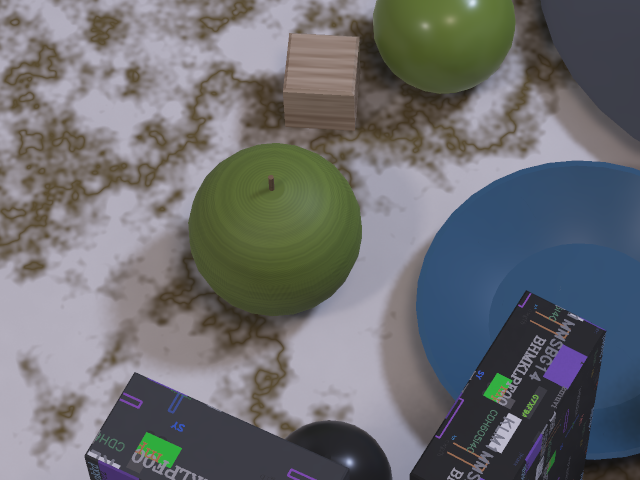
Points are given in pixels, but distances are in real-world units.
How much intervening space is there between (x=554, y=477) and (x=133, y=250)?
275 millimetres

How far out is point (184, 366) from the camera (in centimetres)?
116.5

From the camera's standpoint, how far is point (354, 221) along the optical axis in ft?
3.74

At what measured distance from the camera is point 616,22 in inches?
48.98

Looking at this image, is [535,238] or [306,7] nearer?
[535,238]

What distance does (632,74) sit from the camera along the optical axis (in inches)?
48.26

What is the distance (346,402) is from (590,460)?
0.383ft

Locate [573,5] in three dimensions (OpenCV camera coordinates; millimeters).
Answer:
(128, -118, 1243)

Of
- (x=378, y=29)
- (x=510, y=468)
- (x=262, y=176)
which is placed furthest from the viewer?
(x=378, y=29)

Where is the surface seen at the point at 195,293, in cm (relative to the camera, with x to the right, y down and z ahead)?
(-6.0, 2.6, 118.4)

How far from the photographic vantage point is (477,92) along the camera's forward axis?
4.058 feet

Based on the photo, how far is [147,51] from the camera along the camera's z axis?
4.115 feet

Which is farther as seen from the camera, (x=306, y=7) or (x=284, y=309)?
(x=306, y=7)

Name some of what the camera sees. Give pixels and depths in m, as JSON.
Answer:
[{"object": "cube", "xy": [321, 81], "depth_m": 1.201}]

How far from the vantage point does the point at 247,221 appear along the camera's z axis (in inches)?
44.10

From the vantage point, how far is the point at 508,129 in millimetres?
1226

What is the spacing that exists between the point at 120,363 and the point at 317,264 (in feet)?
0.37

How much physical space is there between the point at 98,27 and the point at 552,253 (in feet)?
0.87
